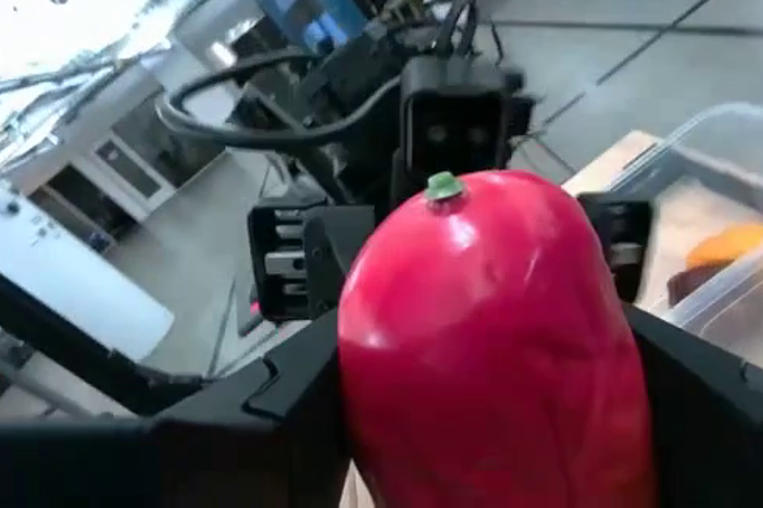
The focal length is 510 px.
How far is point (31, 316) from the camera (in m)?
0.54
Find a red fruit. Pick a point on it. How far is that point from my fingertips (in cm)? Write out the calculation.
Where the fingertips would meet: pixel (485, 314), depth: about 10.9 cm
Red fruit: pixel (493, 376), depth: about 7.1 cm
Ahead = object depth - fingertip depth = 7.1 - 10.9 = -3.8 cm
Right of the fingertips: about -0.3 cm
Down from the fingertips: about 0.2 cm
Total distance = sqrt(ahead^2 + right^2 + down^2) = sqrt((-3.8)^2 + (-0.3)^2 + 0.2^2) = 3.8 cm
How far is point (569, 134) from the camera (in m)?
2.75
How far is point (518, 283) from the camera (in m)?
0.07
